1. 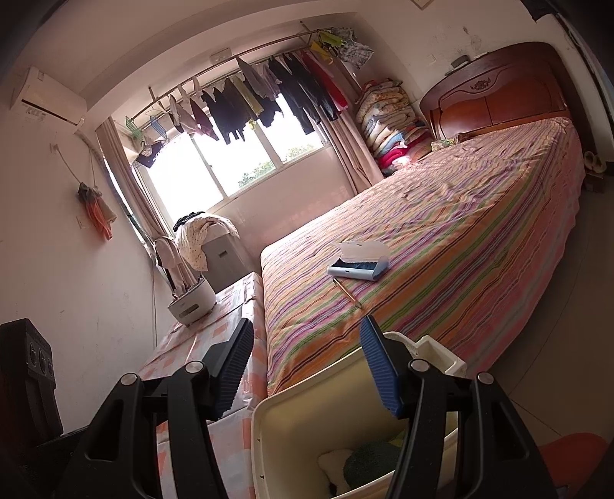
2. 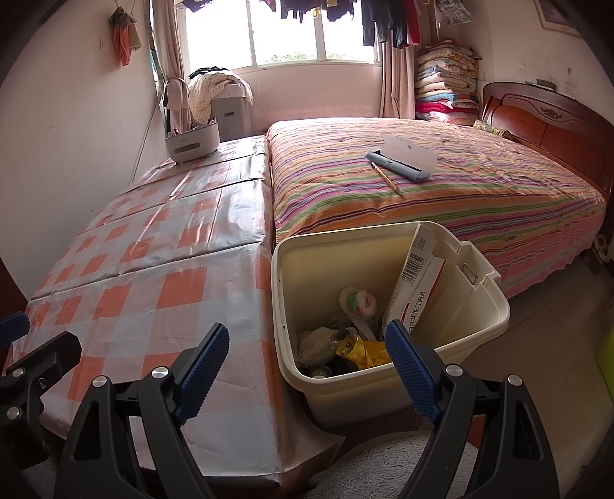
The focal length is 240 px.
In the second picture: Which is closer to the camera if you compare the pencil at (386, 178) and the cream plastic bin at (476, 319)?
the cream plastic bin
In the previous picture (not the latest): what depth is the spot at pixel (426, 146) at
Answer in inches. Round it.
82 inches
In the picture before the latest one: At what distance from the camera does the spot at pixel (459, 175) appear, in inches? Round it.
28 inches
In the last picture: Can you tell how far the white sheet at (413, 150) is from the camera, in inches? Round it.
16 inches
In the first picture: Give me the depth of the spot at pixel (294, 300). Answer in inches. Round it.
21 inches
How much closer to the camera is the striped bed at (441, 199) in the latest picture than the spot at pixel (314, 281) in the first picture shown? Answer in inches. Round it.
9 inches
